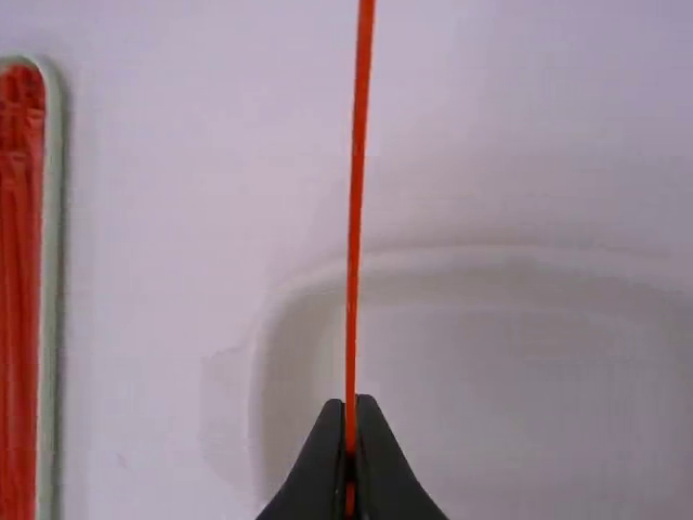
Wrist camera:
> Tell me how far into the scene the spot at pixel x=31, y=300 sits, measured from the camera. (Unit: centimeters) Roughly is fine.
27 cm
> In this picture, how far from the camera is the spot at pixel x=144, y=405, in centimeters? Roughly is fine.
25 cm
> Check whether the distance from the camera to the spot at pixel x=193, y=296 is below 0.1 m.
No
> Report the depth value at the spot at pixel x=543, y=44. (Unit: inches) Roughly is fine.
7 in
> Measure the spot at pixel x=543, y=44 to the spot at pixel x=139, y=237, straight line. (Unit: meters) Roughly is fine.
0.24 m
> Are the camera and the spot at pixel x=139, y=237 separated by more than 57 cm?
No
